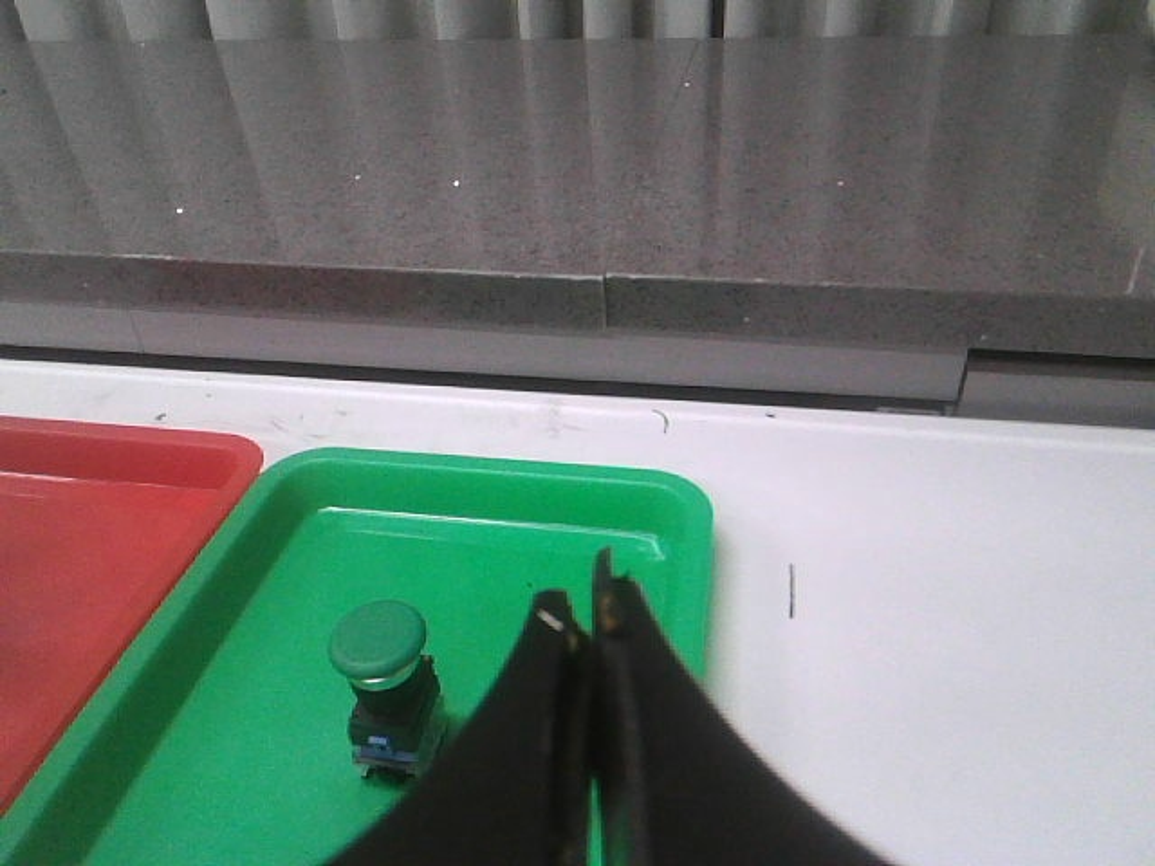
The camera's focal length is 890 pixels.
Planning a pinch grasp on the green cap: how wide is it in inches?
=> Approximately 1.4 in.
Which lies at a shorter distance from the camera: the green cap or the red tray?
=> The green cap.
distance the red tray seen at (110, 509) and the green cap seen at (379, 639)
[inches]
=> Approximately 11.3 in.
